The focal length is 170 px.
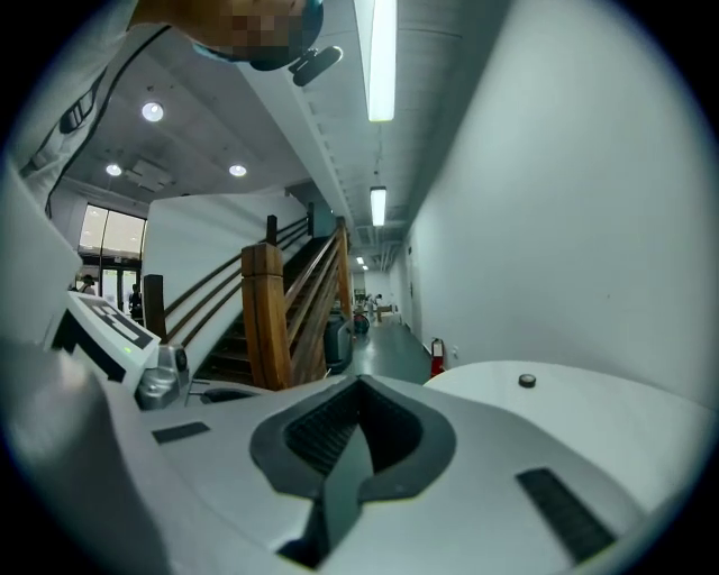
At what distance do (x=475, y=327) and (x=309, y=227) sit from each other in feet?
15.878

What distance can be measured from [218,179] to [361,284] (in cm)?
564.7

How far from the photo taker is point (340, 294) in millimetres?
2747

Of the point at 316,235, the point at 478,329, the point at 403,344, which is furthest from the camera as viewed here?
the point at 316,235

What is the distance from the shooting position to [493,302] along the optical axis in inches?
34.63

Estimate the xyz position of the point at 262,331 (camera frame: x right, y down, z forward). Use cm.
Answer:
(-46.7, 19.8, 72.3)

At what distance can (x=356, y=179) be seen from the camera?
210.4 centimetres

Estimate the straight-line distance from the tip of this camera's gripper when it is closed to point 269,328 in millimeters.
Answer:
754

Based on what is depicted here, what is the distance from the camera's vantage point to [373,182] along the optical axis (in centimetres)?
221.6

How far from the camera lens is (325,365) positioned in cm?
180.9

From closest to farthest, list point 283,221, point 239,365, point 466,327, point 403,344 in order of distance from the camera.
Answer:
1. point 466,327
2. point 239,365
3. point 403,344
4. point 283,221

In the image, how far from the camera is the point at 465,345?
4.084 ft

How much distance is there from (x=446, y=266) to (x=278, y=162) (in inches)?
201.75

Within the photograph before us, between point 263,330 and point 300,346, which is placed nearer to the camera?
point 263,330

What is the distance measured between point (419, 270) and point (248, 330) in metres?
2.555

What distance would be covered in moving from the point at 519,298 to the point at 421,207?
1944 millimetres

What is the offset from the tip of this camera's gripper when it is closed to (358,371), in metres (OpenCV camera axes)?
(-0.023, 1.000, 1.966)

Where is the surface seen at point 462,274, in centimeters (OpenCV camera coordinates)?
(83.6, -12.8, 127.9)

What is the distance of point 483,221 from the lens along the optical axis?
2.943 feet

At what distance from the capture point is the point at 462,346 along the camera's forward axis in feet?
4.278

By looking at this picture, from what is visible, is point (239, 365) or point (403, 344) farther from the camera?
point (403, 344)

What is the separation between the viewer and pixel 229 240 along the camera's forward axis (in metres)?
2.018

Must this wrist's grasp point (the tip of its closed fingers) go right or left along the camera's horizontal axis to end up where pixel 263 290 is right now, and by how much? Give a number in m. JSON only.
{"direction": "left", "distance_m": 0.447}

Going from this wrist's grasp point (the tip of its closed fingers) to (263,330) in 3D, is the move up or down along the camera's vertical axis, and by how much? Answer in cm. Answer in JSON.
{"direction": "down", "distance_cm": 13.9}

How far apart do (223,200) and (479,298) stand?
3185mm

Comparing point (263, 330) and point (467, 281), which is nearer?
point (263, 330)

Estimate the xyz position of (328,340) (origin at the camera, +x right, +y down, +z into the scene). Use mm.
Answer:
(-397, 620, 1994)
